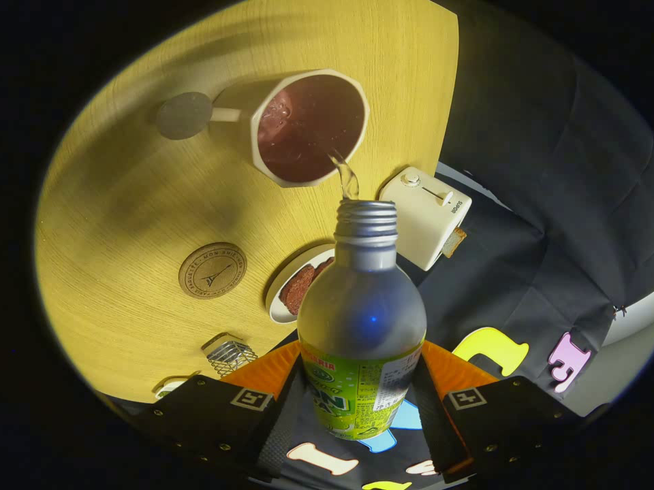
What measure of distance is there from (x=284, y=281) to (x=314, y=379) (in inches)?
8.40

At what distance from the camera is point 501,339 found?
47.9cm

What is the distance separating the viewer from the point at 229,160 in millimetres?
163

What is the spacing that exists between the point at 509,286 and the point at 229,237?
0.80 metres

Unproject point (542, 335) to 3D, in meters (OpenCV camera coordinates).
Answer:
(0.743, 0.370, 0.436)

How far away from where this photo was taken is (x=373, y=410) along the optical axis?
0.09 metres

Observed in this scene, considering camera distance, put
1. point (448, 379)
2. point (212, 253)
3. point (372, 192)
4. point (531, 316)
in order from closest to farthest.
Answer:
point (448, 379), point (212, 253), point (372, 192), point (531, 316)

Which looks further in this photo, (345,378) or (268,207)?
(268,207)

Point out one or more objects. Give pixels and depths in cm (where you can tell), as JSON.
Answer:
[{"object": "round brown cork coaster", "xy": [212, 271], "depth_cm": 22.6}, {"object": "silver bottle", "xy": [361, 305], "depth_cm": 8.2}, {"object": "wooden table", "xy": [125, 204]}, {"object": "white octagonal cup", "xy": [261, 122]}, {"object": "white plate", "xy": [282, 312], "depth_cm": 38.8}, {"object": "white toaster", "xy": [428, 218], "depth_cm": 32.5}]

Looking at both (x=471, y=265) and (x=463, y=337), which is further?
(x=471, y=265)

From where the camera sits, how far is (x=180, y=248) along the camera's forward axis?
0.18m

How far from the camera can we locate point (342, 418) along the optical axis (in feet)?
0.31

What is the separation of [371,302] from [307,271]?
0.28 m

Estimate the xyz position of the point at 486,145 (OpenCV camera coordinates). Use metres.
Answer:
(0.507, -0.396, 0.527)

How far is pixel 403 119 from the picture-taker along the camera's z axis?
276 mm

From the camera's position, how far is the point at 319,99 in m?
0.12

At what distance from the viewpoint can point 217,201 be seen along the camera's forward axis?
183 millimetres

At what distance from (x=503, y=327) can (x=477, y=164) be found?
2.156 feet
